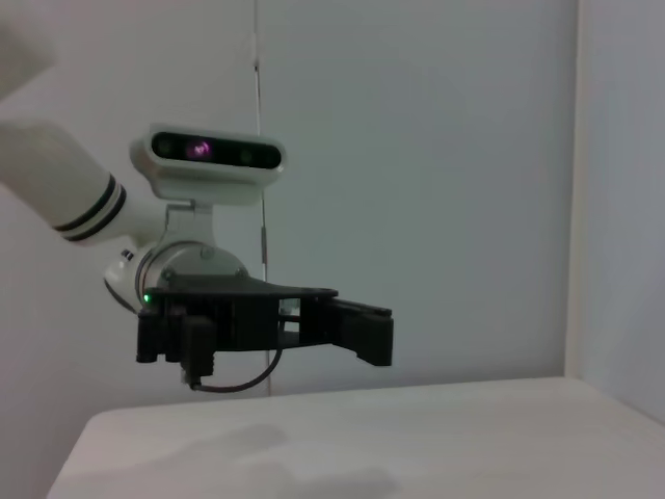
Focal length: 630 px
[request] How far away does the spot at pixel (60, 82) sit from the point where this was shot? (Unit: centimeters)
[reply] 62.2
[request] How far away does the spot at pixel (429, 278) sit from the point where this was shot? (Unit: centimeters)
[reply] 73.0
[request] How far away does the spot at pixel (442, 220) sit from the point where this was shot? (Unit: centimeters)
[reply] 72.2
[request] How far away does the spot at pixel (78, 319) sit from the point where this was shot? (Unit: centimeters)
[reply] 66.7
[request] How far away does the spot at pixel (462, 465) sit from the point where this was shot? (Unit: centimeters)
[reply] 54.2
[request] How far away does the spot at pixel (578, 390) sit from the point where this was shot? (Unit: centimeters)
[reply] 72.6
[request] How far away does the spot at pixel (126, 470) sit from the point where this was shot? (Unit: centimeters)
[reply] 53.6
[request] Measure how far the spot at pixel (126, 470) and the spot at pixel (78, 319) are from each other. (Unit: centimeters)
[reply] 19.7
